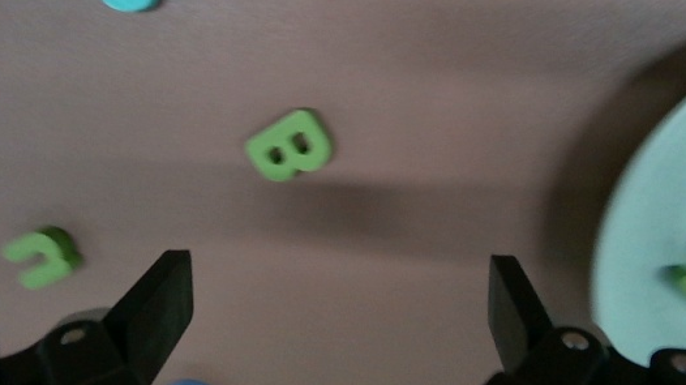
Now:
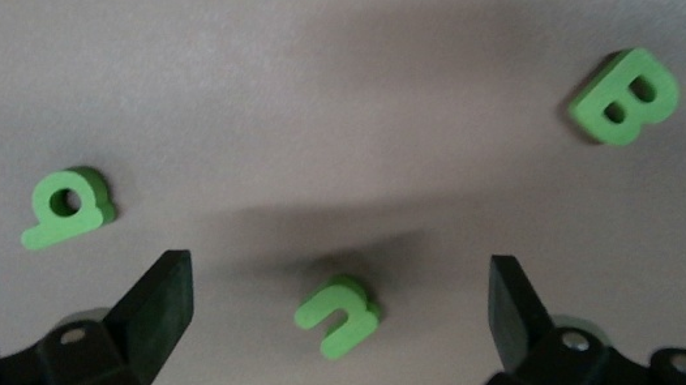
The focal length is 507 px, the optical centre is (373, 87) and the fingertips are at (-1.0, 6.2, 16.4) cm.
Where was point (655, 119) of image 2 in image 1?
[307, 168]
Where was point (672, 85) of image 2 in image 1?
[324, 145]
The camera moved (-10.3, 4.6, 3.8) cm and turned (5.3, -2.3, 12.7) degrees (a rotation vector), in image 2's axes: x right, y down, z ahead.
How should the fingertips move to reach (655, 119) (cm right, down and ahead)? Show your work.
Match in image 1: (307, 168)
Lens distortion: small
Corrected for the turn = (307, 168) rotated by (-5.3, 2.3, -12.7) degrees = (351, 227)
Shift in x = 351 − 655 = -304 px
Pixels from centre = 351 − 373 = -22 px
Depth = (focal length × move right − pixels from centre × move ahead) ÷ shift = (507 × (-10.3) − (-22) × 3.8) ÷ (-304) = (-5222.1 − (-83.6)) ÷ (-304) = -5138.5 ÷ (-304) = 16.9 cm
Right of the camera = (x − centre x) × depth ÷ focal length = (655 − 373) × 16.9 ÷ 507 = 9.4 cm
Down from the camera = (y − centre y) × depth ÷ focal length = (119 − 87) × 16.9 ÷ 507 = 1.1 cm
Offset = (right, down, depth) − fingertips = (9.4, 1.1, 16.9) − (-1.0, 6.2, 16.4) = (10.4, -5.1, 0.5) cm
Between the fingers? no
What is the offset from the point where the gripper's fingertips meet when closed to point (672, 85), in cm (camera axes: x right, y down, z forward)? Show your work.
Match in image 1: (324, 145)
Lens distortion: small
Corrected for the turn = (324, 145) rotated by (-5.3, 2.3, -12.7) degrees = (363, 200)
Shift in x = 363 − 672 = -309 px
Pixels from centre = 363 − 373 = -10 px
Depth = (focal length × move right − pixels from centre × move ahead) ÷ shift = (507 × (-10.3) − (-10) × 3.8) ÷ (-309) = (-5222.1 − (-38)) ÷ (-309) = -5184.1 ÷ (-309) = 16.8 cm
Right of the camera = (x − centre x) × depth ÷ focal length = (672 − 373) × 16.8 ÷ 507 = 9.9 cm
Down from the camera = (y − centre y) × depth ÷ focal length = (85 − 87) × 16.8 ÷ 507 = -0.1 cm
Offset = (right, down, depth) − fingertips = (9.9, -0.1, 16.8) − (-1.0, 6.2, 16.4) = (10.9, -6.3, 0.4) cm
Between the fingers? no
